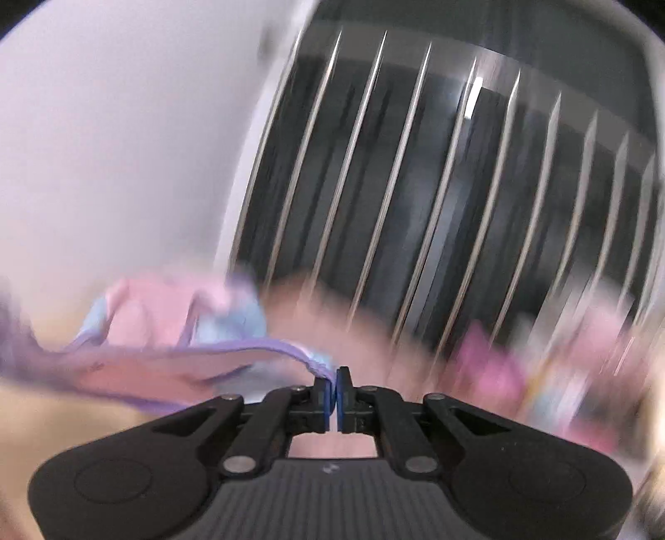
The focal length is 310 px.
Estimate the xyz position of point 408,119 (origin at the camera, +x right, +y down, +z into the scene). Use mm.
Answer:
(211, -503, 731)

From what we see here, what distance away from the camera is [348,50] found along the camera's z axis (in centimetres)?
71.2

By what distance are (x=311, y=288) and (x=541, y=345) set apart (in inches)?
23.73

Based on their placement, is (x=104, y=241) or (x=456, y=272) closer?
(x=104, y=241)

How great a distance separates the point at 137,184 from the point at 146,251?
0.185m

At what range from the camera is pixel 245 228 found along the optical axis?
91.3cm

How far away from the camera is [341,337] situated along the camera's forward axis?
2.564ft

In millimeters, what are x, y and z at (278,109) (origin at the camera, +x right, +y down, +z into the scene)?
(-171, -608, 834)

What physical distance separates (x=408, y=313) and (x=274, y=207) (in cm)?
52.1

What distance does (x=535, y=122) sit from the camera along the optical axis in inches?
25.62

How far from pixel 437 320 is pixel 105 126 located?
0.973 metres

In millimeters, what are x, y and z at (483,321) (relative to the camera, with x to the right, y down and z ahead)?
(417, 54, 779)

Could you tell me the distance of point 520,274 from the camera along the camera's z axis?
2.355ft

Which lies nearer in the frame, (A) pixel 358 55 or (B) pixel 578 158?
(B) pixel 578 158

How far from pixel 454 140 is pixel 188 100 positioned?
2.376 ft

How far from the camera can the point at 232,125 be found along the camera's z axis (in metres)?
0.830

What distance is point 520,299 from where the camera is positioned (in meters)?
0.735

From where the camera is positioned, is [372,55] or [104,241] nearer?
[104,241]

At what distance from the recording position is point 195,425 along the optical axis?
7.2 centimetres

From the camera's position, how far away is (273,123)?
842 mm

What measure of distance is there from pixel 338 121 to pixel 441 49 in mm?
414
